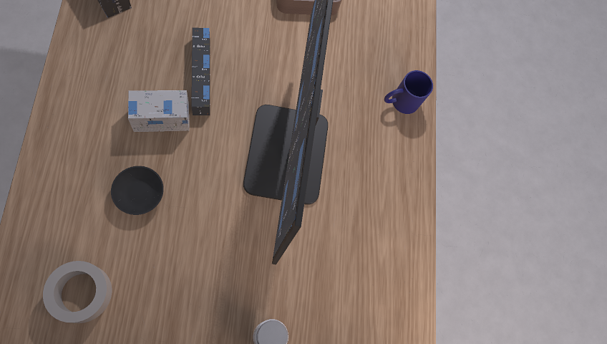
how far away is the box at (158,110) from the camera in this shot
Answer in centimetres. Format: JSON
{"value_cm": 107.9}
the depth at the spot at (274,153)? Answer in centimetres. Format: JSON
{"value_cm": 115.5}
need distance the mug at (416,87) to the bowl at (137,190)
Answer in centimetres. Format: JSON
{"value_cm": 68.9}
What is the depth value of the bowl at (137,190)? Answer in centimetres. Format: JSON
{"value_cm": 109.2}
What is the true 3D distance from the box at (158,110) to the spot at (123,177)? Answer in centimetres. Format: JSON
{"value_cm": 15.9}
